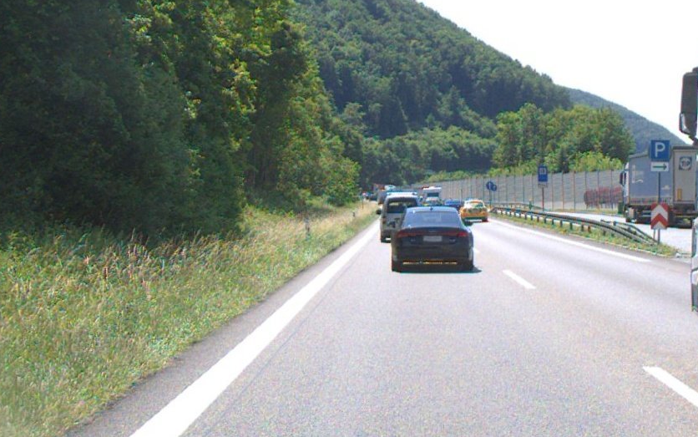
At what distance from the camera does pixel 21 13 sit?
26.4m

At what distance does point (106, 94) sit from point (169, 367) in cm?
1308

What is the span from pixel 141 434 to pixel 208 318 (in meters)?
7.29

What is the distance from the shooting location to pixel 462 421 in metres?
9.62

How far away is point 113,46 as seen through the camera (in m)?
28.4

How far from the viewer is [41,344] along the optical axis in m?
11.9

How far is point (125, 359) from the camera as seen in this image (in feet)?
38.4

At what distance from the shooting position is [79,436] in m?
8.91

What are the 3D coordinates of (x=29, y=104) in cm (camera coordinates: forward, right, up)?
(2773, -647, 220)

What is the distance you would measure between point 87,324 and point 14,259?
201 inches

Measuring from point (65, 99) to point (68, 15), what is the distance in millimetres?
1576

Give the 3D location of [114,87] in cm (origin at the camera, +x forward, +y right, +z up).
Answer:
(2682, -461, 247)

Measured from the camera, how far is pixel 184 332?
1464cm

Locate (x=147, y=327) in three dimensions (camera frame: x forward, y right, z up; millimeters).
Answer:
(13682, -2018, -1040)

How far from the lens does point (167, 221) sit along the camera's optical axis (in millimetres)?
31491

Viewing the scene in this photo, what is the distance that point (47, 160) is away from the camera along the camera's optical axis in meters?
26.5

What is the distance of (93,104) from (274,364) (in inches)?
534

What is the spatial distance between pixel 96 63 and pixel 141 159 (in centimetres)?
201
